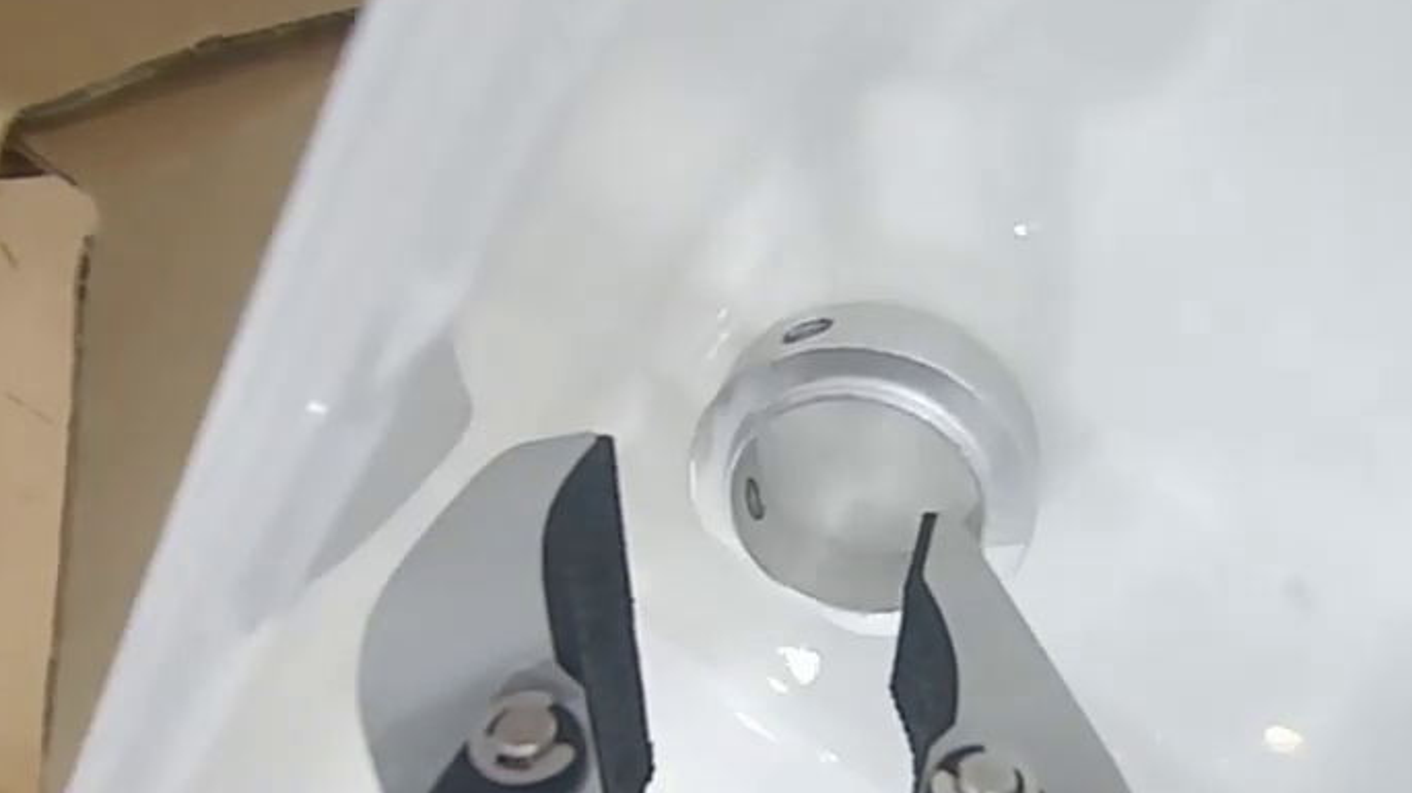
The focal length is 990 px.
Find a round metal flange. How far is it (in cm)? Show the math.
Pixel: (860, 421)
Edge pixels: (731, 373), (1023, 548)
Size in the image = sqrt((1023 - 731)^2 + (548 - 373)^2) = 340 px
Real size ≈ 5.0 cm
Distance from the camera = focal length * real size / size in the image = 990 * 5.0 / 340 = 14.6 cm
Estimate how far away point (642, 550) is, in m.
0.175
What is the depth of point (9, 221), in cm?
16.4
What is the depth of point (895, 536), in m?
0.147
